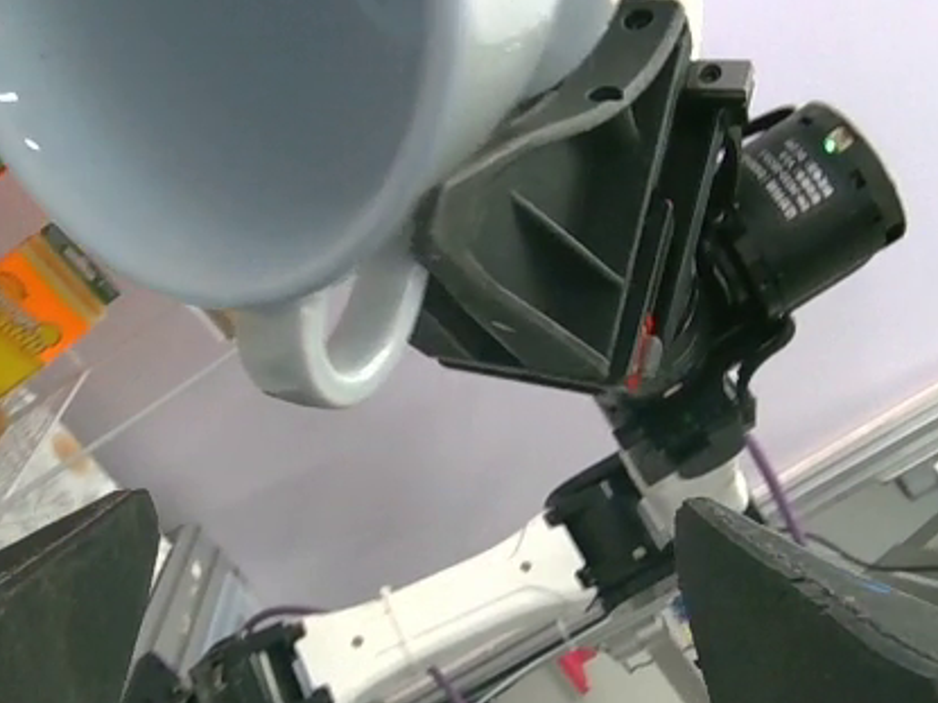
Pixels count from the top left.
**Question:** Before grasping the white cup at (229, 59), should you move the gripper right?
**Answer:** no

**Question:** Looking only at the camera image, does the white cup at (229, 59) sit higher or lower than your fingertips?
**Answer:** higher

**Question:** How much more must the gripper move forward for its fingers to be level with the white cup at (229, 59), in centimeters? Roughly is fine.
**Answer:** approx. 5cm

